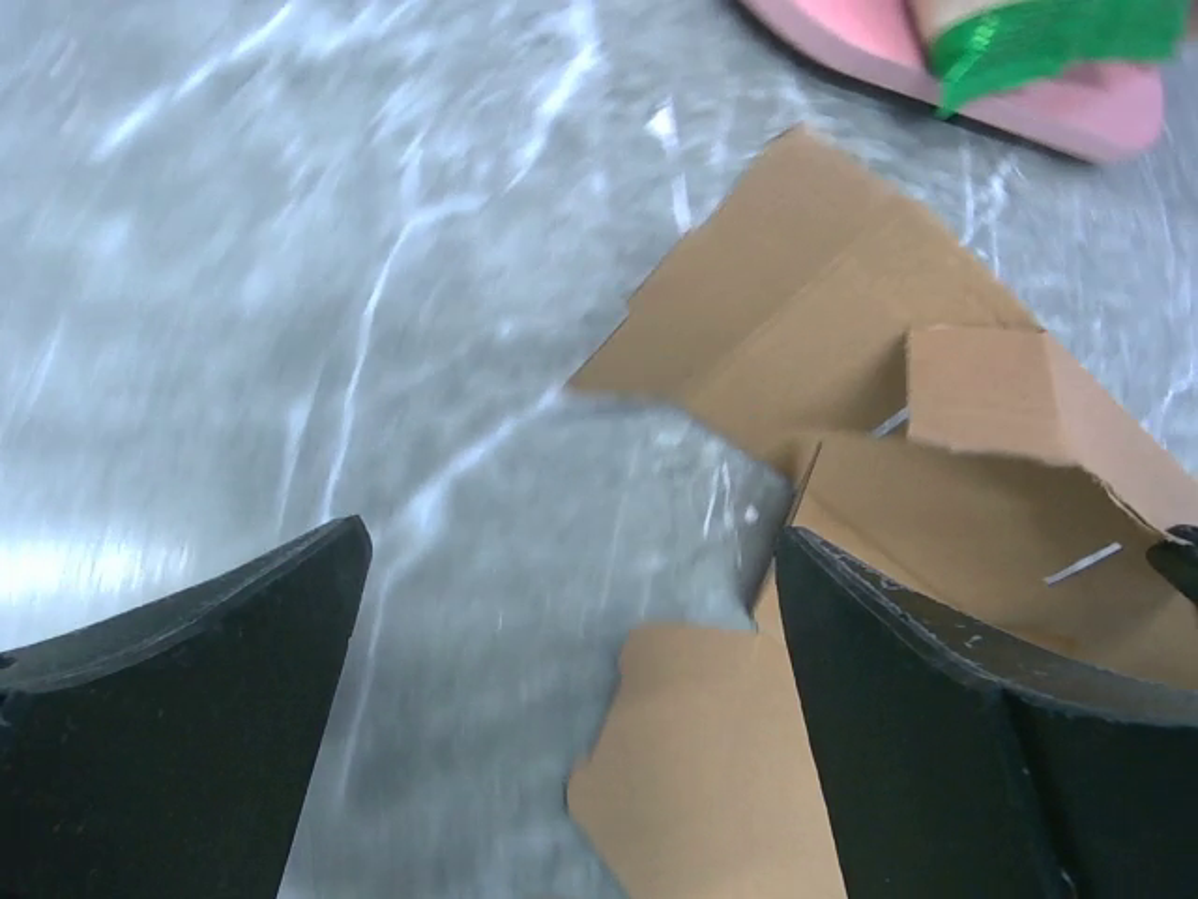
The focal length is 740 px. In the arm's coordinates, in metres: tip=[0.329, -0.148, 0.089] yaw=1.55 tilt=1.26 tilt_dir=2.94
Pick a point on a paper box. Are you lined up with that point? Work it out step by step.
Paper box: at (817, 323)
Spot straight below the gripper: (451, 588)
Offset right in the picture ≈ 0.092 m
Offset up in the picture ≈ 0.082 m
Picture right, in the arm's axes = (cos(yaw), sin(yaw)) = (cos(1.55), sin(1.55)) = (0.021, 1.000)
Picture up, in the arm's axes = (-sin(yaw), cos(yaw)) = (-1.000, 0.021)
Move = offset right × picture right + offset up × picture up = 0.092 × (0.021, 1.000) + 0.082 × (-1.000, 0.021) = (-0.080, 0.094) m
New position = tip + move = (0.329, -0.148) + (-0.080, 0.094) = (0.249, -0.054) m
Length of the move = √((-0.080)² + 0.094²) = 0.123 m
Lined up (within 0.02 m)? 0.123 ≥ 0.02, so no
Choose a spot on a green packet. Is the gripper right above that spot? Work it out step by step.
Green packet: at (996, 47)
Spot straight below the gripper: (451, 588)
Offset right in the picture ≈ 0.214 m
Offset up in the picture ≈ 0.253 m
Picture right, in the arm's axes = (cos(yaw), sin(yaw)) = (cos(1.55), sin(1.55)) = (0.021, 1.000)
Picture up, in the arm's axes = (-sin(yaw), cos(yaw)) = (-1.000, 0.021)
Move = offset right × picture right + offset up × picture up = 0.214 × (0.021, 1.000) + 0.253 × (-1.000, 0.021) = (-0.249, 0.219) m
New position = tip + move = (0.329, -0.148) + (-0.249, 0.219) = (0.080, 0.071) m
Length of the move = √((-0.249)² + 0.219²) = 0.332 m
Lined up (within 0.02 m)? 0.332 ≥ 0.02, so no
